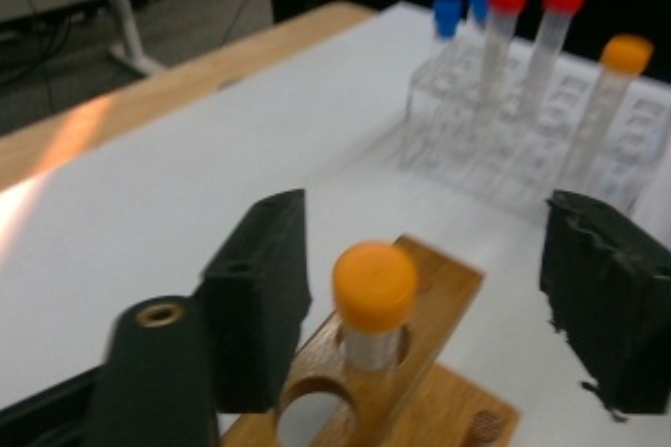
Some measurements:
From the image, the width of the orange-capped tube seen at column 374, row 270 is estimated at 1.9 cm.
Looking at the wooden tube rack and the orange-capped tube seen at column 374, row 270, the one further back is the wooden tube rack.
